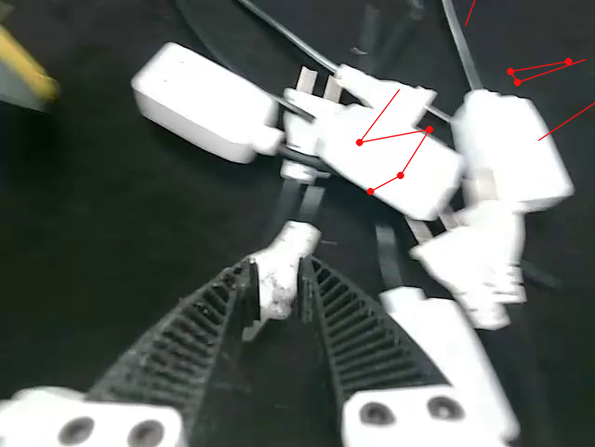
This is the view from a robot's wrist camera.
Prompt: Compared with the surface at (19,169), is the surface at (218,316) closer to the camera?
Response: Yes.

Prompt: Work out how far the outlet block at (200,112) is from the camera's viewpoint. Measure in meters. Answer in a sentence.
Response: I'd estimate 0.169 m.

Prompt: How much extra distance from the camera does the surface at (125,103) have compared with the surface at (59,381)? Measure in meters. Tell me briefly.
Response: About 0.035 m.

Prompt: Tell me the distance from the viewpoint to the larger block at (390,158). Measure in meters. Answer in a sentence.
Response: The larger block at (390,158) sits about 0.166 m away.

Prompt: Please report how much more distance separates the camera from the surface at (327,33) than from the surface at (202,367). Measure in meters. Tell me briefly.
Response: 0.118 m, approximately.

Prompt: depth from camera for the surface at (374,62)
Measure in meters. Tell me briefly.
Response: Maybe 0.205 m.

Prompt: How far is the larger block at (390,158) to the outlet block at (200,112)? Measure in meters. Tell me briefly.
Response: 0.078 m or so.

